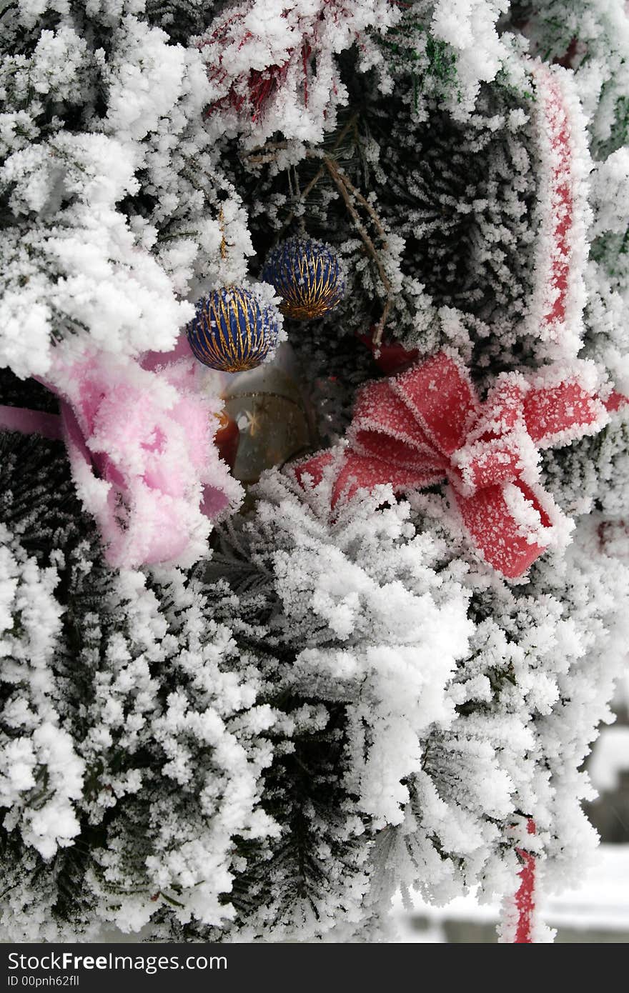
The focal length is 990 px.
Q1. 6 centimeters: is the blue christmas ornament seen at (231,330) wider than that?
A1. no

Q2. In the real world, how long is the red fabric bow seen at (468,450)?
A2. about 14.5 centimeters

